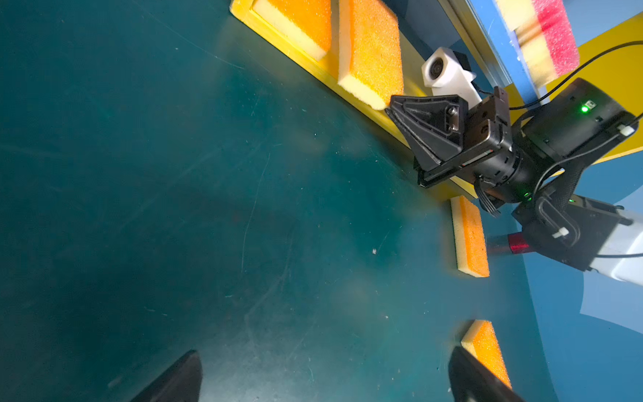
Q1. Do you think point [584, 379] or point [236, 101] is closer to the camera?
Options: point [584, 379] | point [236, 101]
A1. point [236, 101]

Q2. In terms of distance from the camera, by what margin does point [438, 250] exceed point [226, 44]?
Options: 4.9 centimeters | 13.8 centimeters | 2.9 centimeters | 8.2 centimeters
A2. 13.8 centimeters

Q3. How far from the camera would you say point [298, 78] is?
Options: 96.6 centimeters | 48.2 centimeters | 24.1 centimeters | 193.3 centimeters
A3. 24.1 centimeters

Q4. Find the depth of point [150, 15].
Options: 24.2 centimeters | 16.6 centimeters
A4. 16.6 centimeters

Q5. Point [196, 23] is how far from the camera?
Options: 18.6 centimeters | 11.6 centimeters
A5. 18.6 centimeters

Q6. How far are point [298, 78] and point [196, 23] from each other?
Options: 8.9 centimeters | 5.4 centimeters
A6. 8.9 centimeters

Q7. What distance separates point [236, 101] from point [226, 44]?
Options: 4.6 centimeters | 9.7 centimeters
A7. 4.6 centimeters

